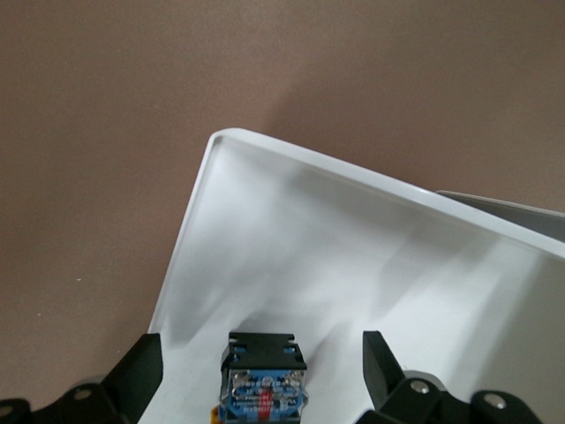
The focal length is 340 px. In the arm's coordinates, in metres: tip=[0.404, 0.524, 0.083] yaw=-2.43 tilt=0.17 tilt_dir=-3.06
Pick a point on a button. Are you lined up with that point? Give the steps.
Button: at (266, 381)
Going straight down, the gripper lands at: (262, 337)
Gap right in the picture: about 0.000 m
Gap up in the picture: about -0.004 m
Picture right, in the arm's axes = (cos(yaw), sin(yaw)) = (cos(-2.43), sin(-2.43)) = (-0.757, -0.653)
Picture up, in the arm's axes = (-sin(yaw), cos(yaw)) = (0.653, -0.757)
Move = gap right * picture right + gap up * picture up = 0.000 * (-0.757, -0.653) + (-0.004) * (0.653, -0.757) = (-0.003, 0.003) m
New position = tip + move = (0.404, 0.524) + (-0.003, 0.003) = (0.401, 0.527) m
Distance to move = sqrt((-0.003)^2 + 0.003^2) = 0.004 m
Lined up (within 0.02 m)? 0.004 < 0.02, so yes
